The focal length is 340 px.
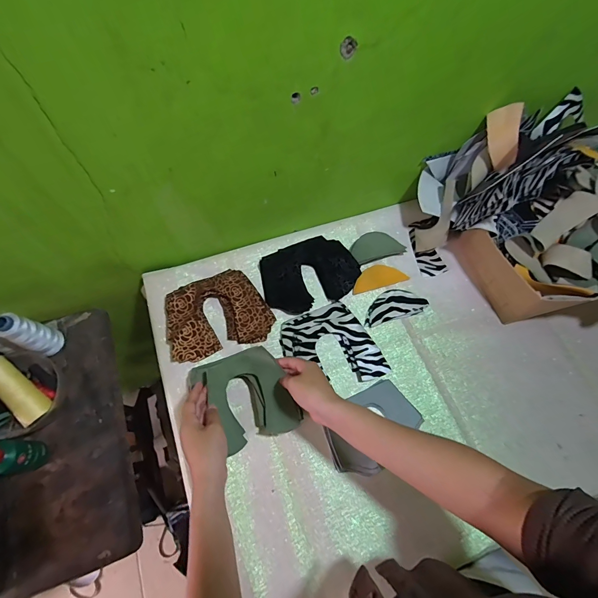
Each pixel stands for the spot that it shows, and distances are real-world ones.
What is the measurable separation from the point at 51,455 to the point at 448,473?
563mm

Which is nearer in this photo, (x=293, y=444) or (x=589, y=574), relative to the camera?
(x=589, y=574)

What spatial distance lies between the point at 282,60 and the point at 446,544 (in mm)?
680

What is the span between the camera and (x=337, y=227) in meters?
0.693

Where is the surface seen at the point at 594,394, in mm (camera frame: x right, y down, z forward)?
(500, 161, 573)

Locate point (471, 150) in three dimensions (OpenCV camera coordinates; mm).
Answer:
(304, -262, 598)

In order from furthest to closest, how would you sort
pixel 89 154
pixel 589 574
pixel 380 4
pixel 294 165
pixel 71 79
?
pixel 294 165, pixel 89 154, pixel 380 4, pixel 71 79, pixel 589 574

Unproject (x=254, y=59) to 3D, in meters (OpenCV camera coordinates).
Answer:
(-0.048, -0.258, 0.365)

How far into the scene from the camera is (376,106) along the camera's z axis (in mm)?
480

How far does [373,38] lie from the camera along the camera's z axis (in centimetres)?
38.5

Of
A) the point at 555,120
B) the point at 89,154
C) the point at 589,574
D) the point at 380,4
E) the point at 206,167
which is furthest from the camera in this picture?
the point at 555,120

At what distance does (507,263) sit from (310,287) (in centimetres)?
33.3

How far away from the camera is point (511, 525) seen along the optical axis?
0.328 meters

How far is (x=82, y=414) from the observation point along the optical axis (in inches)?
21.25

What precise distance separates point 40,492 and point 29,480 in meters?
0.027

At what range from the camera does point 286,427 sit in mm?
508

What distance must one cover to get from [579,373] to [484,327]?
0.552ft

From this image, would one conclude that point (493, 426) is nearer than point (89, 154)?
No

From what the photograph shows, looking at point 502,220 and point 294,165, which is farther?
point 502,220

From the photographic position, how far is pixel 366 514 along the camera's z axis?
19.69 inches

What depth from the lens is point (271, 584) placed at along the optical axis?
45.7 centimetres

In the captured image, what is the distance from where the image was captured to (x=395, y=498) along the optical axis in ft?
1.791

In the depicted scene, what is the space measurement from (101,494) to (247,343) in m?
0.307
